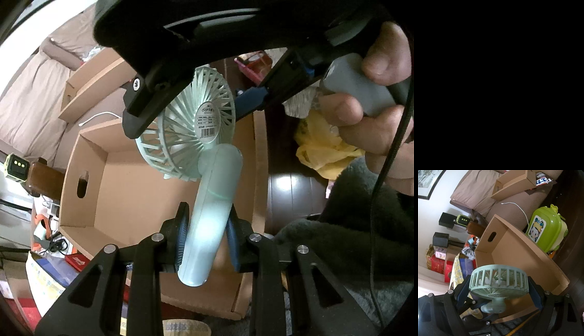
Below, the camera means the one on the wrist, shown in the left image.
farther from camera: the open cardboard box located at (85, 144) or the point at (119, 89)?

point at (119, 89)

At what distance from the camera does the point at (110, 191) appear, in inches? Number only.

11.4

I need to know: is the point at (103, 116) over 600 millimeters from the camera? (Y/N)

N

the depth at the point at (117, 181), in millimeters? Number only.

291

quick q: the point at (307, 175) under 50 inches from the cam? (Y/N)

Y

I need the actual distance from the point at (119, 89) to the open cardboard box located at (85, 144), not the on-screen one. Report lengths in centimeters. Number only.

25.4

